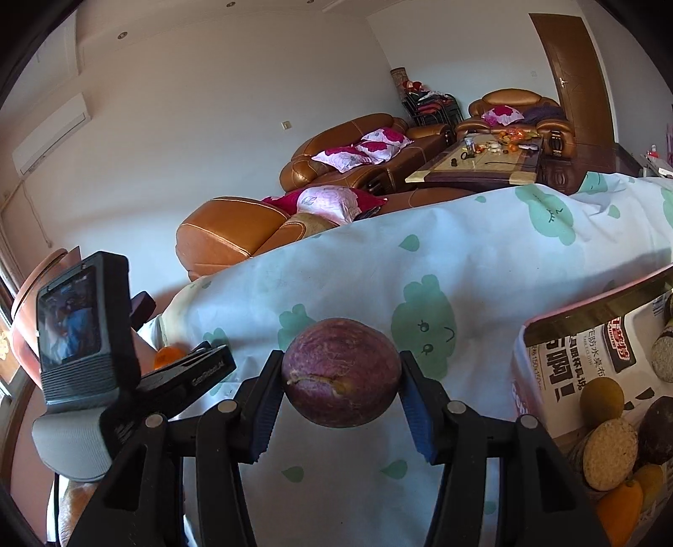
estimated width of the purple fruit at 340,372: 5 cm
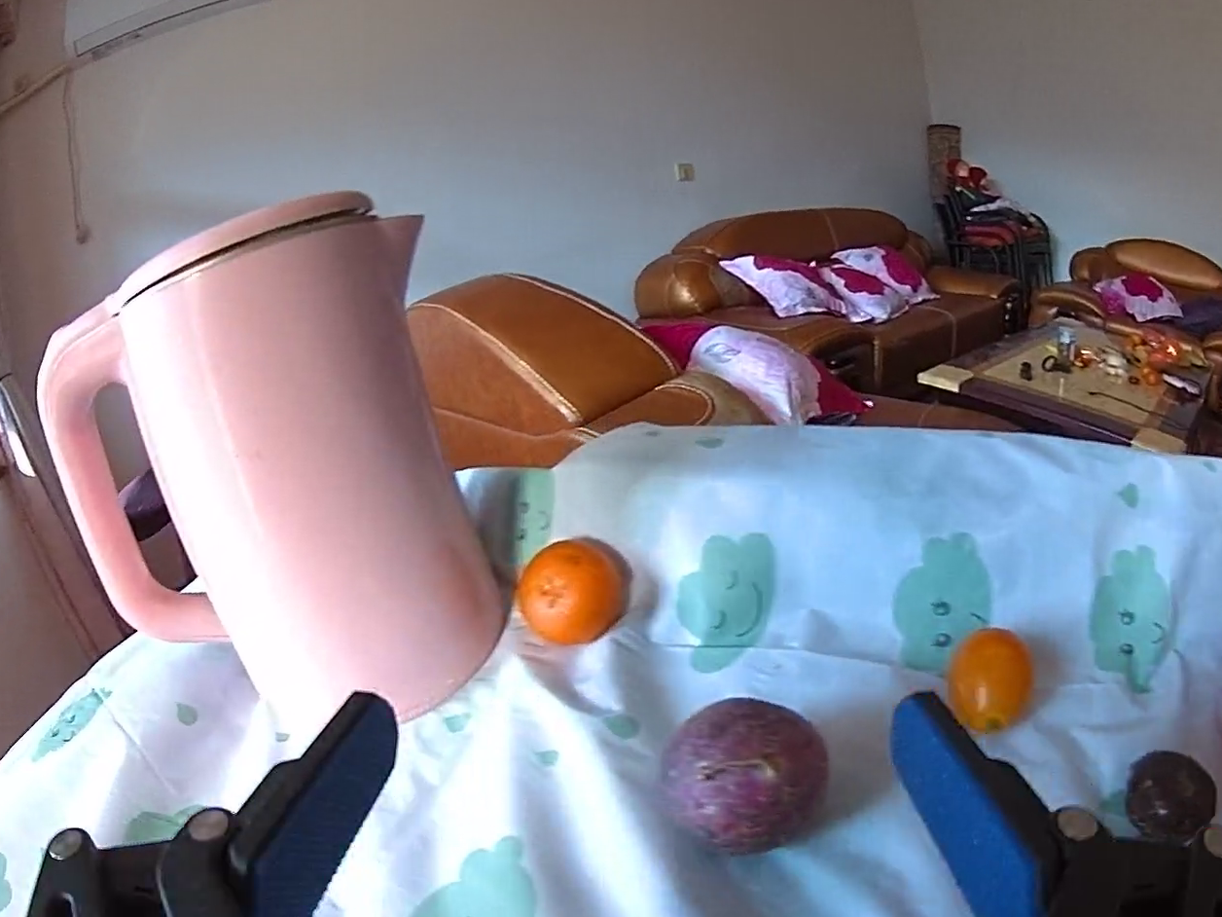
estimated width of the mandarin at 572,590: 5 cm
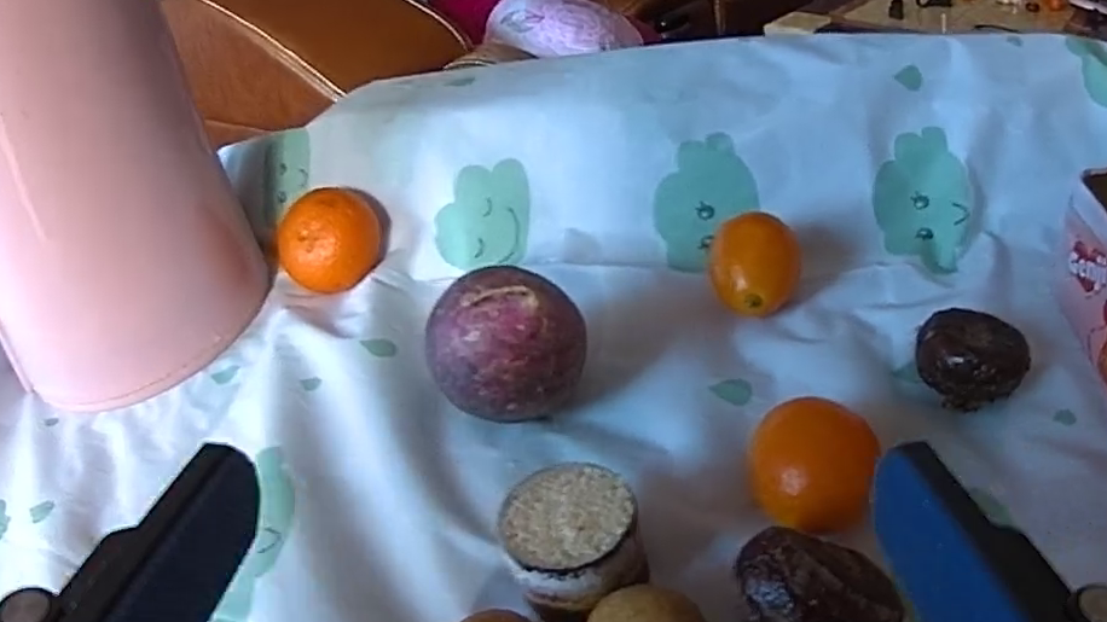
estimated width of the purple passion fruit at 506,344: 5 cm
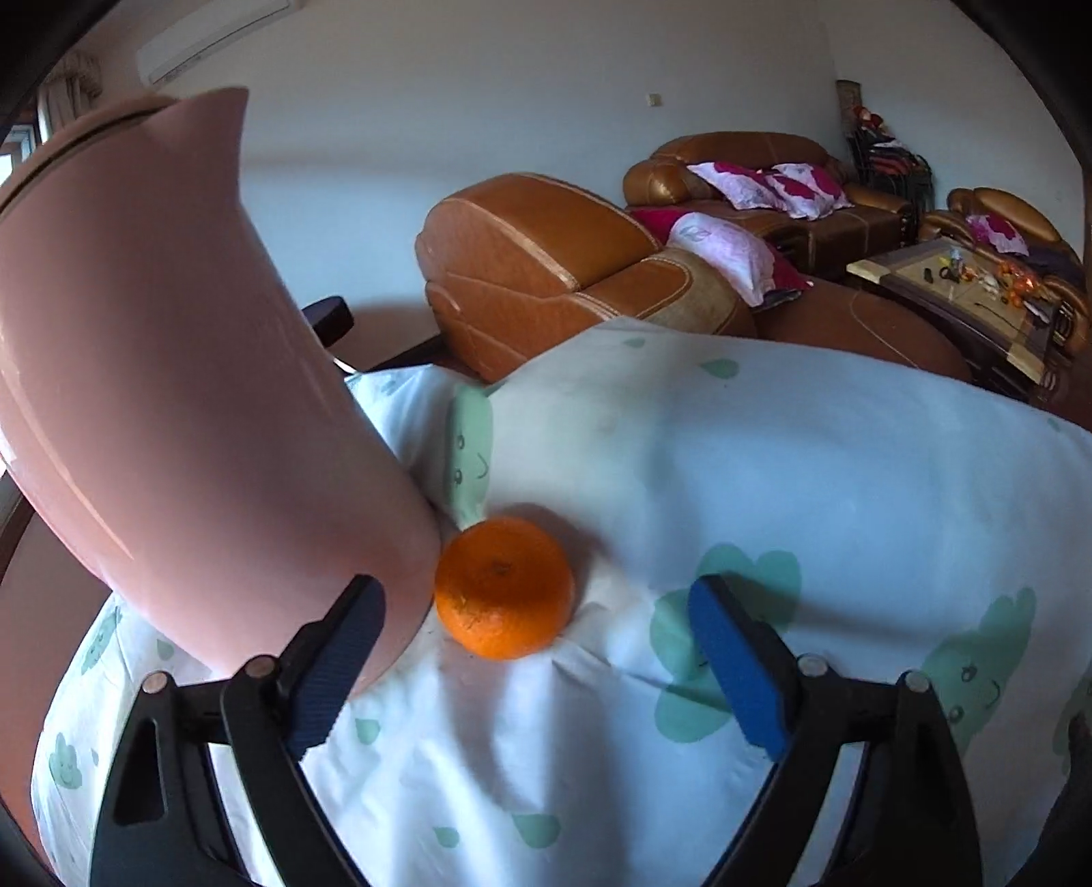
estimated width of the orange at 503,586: 4 cm
